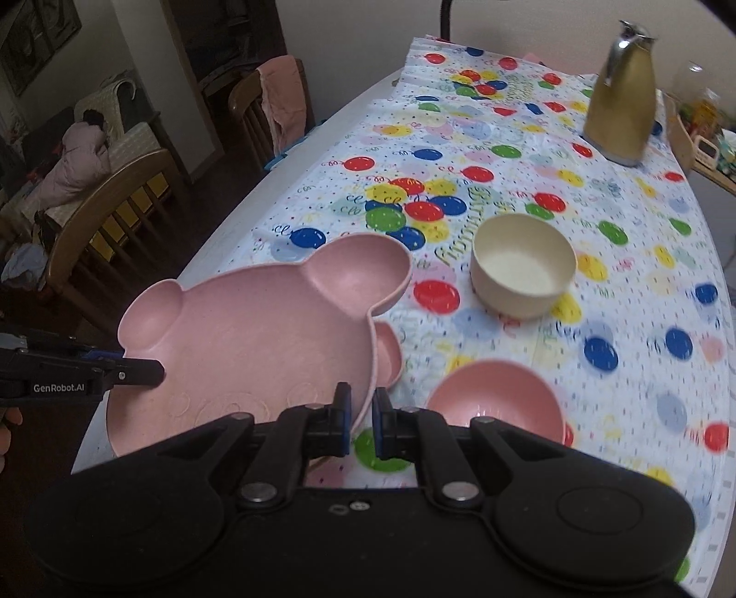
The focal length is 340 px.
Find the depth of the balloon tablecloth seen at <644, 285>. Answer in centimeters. Roughly 32.6 centimeters.
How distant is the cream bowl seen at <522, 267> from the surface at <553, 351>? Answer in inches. Roughly 4.2 inches.
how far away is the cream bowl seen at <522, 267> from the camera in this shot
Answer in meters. It's roughly 0.359 meters from the lens.
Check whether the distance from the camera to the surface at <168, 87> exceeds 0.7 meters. yes
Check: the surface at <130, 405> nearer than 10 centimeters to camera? no
